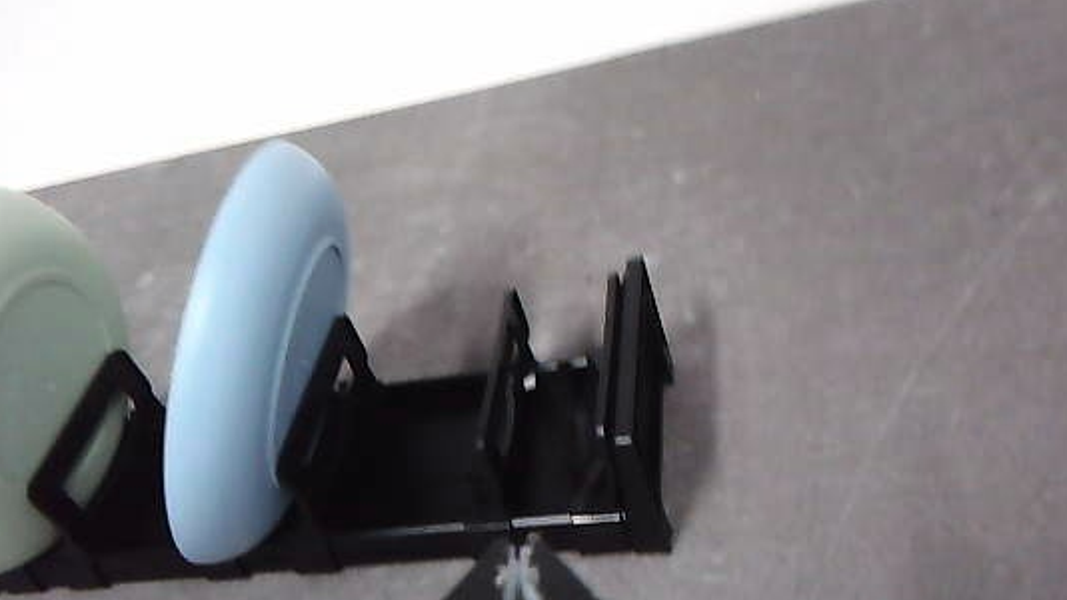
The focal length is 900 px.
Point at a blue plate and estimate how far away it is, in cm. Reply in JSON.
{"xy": [258, 353], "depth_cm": 34.9}
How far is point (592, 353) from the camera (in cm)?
51.0
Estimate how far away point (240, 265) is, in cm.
33.7
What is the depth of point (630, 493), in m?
0.38
